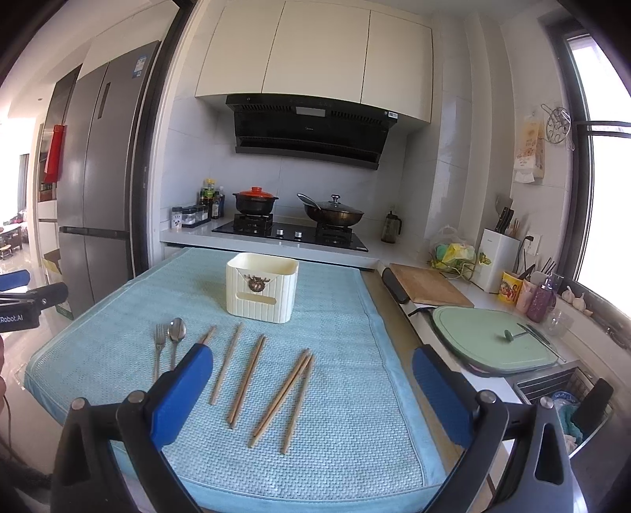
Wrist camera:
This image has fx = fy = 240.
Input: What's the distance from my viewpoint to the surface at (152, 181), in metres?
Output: 0.837 metres.
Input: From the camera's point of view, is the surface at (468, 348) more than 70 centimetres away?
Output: No.
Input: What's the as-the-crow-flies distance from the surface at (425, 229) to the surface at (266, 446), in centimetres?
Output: 107.5 centimetres.
